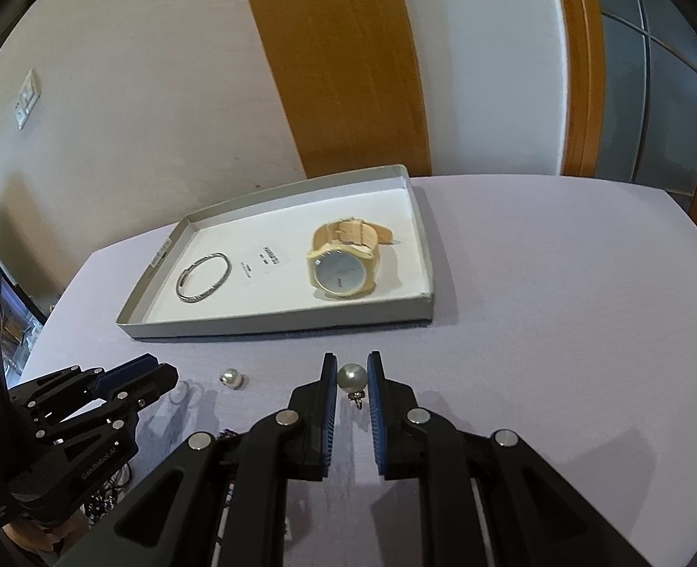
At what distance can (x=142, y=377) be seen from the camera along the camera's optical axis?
0.444 feet

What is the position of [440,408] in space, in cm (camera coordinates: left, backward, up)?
(-5.1, -14.2, -6.9)

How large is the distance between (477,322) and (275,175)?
0.333m

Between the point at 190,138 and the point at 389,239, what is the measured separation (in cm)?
33.5

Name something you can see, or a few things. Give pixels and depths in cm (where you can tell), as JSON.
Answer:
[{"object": "silver bangle", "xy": [202, 277]}, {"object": "pearl earring", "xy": [230, 378], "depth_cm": 17.6}, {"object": "shallow grey tray", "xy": [278, 324], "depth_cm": 19.1}, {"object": "cream-strapped watch", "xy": [344, 263], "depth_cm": 19.3}]

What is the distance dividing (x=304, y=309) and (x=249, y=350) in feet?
0.198

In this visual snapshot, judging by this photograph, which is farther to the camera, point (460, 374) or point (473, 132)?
point (473, 132)

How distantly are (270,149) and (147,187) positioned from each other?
0.259 meters

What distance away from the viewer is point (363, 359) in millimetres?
176

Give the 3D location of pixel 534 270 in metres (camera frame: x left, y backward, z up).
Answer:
(-0.146, -0.191, 0.011)

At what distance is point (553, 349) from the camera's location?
14.5 centimetres

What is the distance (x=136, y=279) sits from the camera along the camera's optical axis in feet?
1.074

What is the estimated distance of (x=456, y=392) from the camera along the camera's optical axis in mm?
146

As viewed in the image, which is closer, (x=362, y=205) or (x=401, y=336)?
(x=401, y=336)

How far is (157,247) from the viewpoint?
373 mm

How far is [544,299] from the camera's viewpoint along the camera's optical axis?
171mm

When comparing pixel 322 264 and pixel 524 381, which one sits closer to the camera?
pixel 524 381

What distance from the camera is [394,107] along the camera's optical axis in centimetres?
28.0
